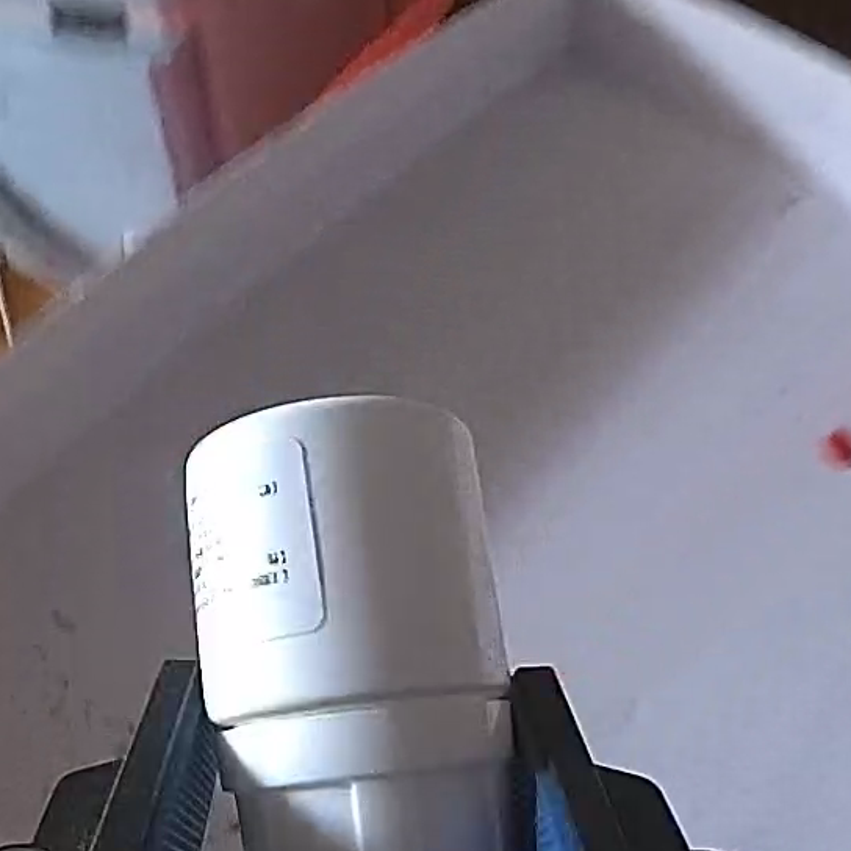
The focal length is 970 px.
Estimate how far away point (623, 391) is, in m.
0.237
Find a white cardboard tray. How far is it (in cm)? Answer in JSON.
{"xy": [620, 226], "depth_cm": 26.7}
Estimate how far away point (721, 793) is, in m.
0.183
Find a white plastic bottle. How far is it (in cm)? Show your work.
Pixel: (343, 579)
Edge pixels: (205, 689), (502, 643)
Size in the image = √((502 - 205)² + (689 - 643)²) = 301 px
Actual size ≈ 3.3 cm
Distance from the camera = focal length · actual size / size in the image = 970 · 3.3 / 301 = 10.6 cm
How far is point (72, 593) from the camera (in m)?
0.216
